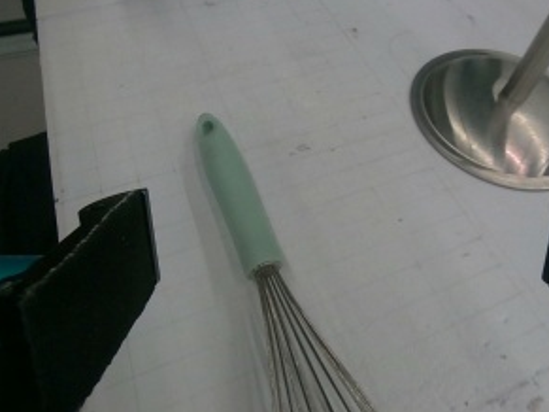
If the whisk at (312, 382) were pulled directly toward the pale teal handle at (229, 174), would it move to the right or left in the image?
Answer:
left
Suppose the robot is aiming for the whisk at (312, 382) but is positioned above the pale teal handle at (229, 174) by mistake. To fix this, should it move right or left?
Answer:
right
